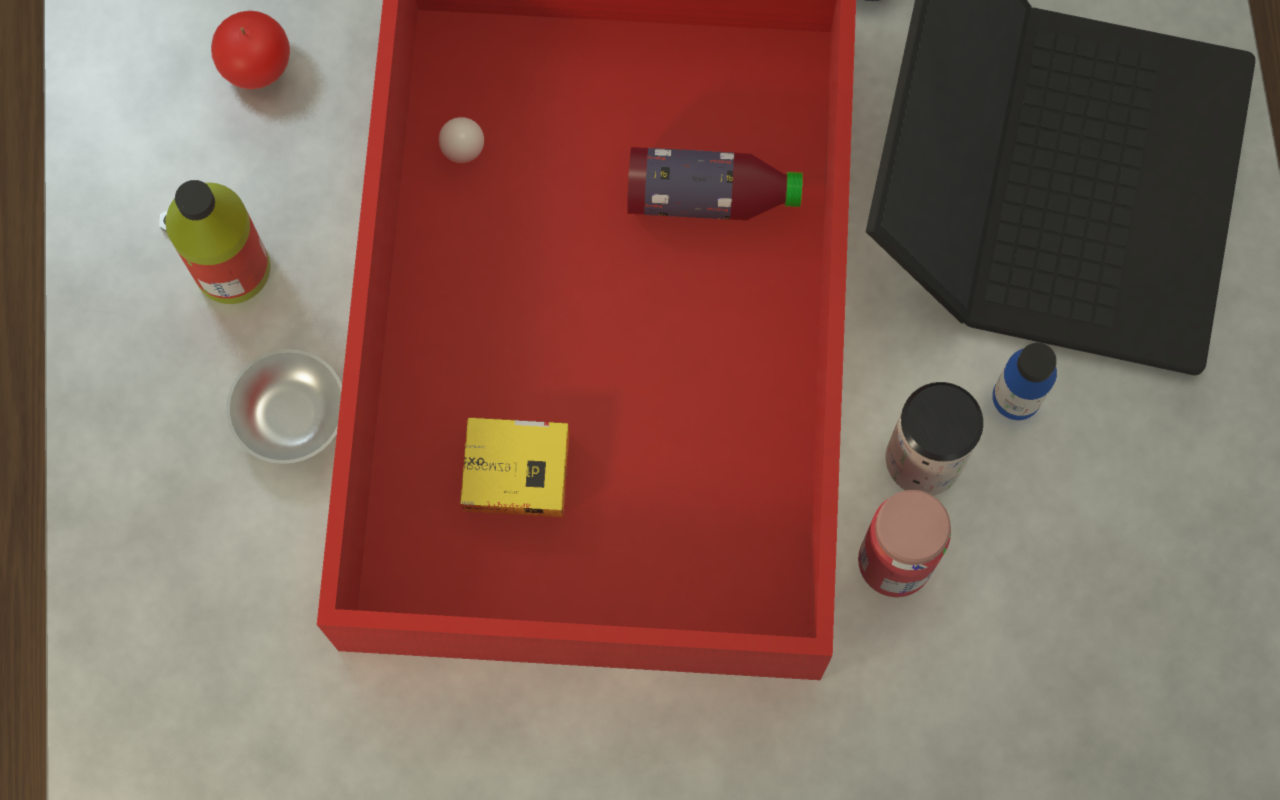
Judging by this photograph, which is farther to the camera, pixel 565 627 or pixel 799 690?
pixel 799 690

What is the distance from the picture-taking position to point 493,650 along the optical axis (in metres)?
1.710

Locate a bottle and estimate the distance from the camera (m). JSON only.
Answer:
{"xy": [1025, 381], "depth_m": 1.735}

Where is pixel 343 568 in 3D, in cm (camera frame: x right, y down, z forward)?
(-23.5, 13.3, 168.0)

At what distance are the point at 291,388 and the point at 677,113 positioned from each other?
1.377 ft

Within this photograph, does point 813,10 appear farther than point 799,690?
Yes

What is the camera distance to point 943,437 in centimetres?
168.5

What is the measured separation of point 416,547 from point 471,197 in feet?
1.043

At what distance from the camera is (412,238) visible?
186.2 centimetres

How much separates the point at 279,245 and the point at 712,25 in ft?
1.429

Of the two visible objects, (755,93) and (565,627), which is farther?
(755,93)

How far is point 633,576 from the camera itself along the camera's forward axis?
5.824ft

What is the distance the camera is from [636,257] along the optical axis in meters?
1.856

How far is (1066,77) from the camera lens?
1.892m

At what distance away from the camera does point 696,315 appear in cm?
184.0

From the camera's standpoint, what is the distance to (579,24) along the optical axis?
1.920 meters

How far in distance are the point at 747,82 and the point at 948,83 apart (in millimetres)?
205

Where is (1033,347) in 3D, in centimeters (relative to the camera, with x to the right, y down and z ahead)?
(32.0, -4.3, 172.5)
